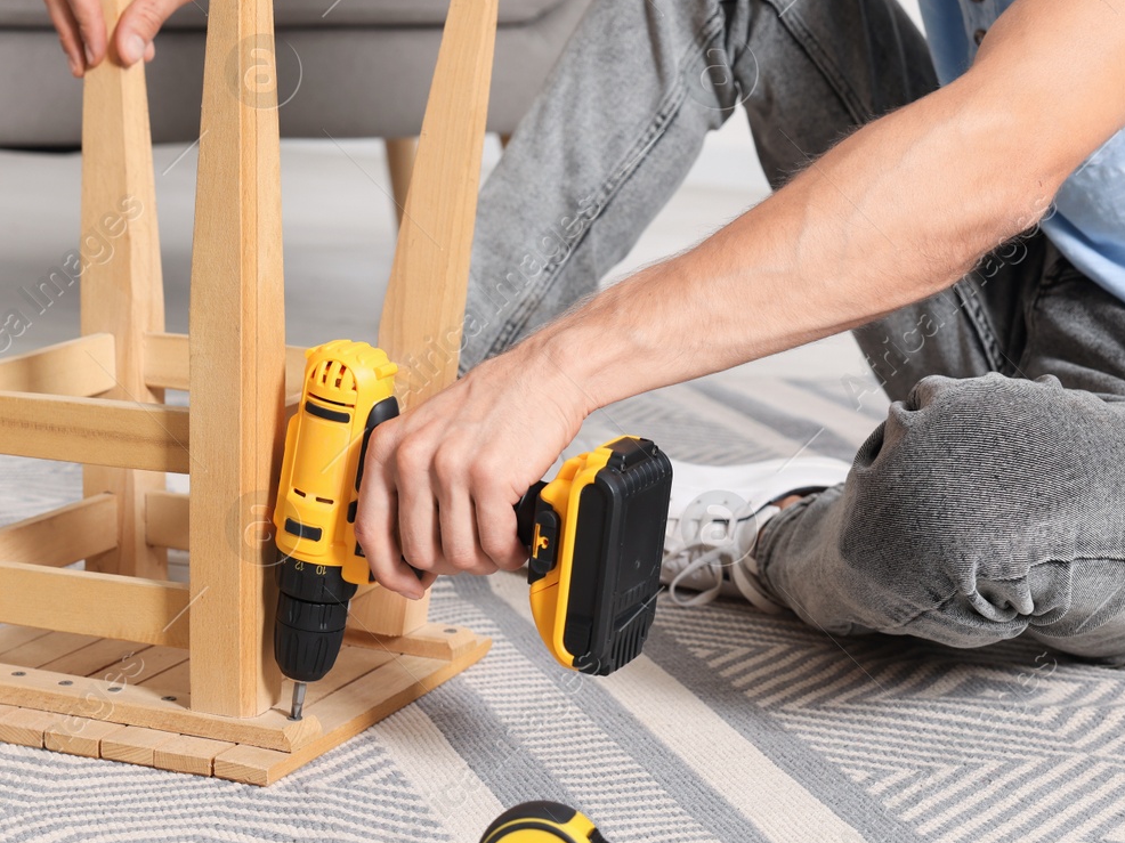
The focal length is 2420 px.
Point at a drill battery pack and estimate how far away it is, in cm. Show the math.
Location: (598, 552)
Opposite edges: (582, 671), (615, 439)
Size in pixels = √((615 − 582)² + (671 − 439)²) = 234 px
Real size ≈ 11.3 cm
Depth = focal length × real size / size in pixels = 2420 × 11.3 / 234 = 116.9 cm
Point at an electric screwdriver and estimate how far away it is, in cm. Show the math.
Location: (324, 507)
Opposite edges: (296, 718), (346, 339)
Size in pixels = √((346 − 296)² + (718 − 339)²) = 382 px
Real size ≈ 19.6 cm
Depth = focal length × real size / size in pixels = 2420 × 19.6 / 382 = 124.2 cm
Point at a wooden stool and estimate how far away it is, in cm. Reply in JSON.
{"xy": [122, 426], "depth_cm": 130.6}
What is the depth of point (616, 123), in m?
1.64
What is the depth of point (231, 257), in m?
1.25
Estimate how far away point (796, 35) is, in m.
1.64
